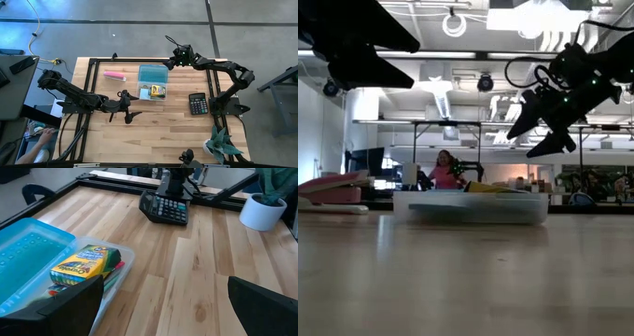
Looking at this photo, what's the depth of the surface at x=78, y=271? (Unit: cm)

26.2 cm.

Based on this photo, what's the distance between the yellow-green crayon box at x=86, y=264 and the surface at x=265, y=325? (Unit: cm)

25.8 cm.

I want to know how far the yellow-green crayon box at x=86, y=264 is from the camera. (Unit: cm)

27.8 cm.

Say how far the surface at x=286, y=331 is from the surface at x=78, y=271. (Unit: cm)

25.8 cm.

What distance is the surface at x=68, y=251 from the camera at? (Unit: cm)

33.2 cm.

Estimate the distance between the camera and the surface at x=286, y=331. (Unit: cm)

6.4 cm.

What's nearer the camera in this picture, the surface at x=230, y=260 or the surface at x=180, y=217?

The surface at x=230, y=260.

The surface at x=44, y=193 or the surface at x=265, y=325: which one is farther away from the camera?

The surface at x=44, y=193.

